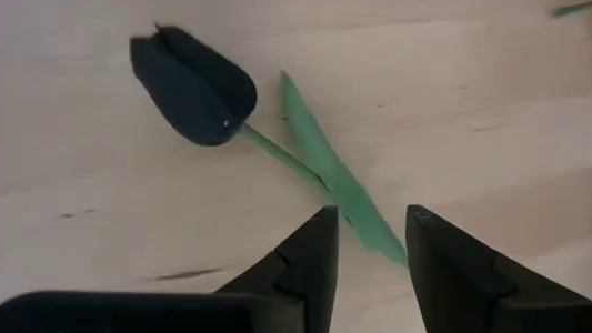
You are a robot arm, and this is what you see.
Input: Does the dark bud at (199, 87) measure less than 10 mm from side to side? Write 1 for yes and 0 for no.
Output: 0
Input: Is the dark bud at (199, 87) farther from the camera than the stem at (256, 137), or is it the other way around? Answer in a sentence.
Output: The stem is the more distant one.
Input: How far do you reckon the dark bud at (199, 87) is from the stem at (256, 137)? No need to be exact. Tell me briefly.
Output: Best guess: 42 mm.
